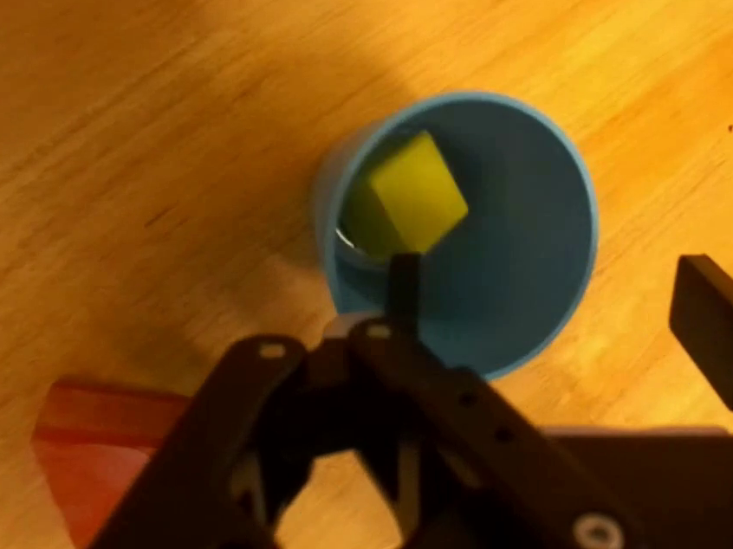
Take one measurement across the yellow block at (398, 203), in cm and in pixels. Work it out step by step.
Physical size ≈ 3.3 cm
Opposite edges: (373, 166), (430, 249)
Apparent size = √((430 − 373)² + (249 − 166)²) = 101 px
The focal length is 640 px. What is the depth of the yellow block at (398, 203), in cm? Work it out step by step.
Distance from the camera = focal length × physical size / apparent size = 640 × 3.3 / 101 = 20.9 cm
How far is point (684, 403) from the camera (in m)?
0.300
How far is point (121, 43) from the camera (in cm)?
18.7
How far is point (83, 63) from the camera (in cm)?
18.4
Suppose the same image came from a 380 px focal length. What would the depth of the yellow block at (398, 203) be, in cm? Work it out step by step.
Distance from the camera = focal length × physical size / apparent size = 380 × 3.3 / 101 = 12.4 cm
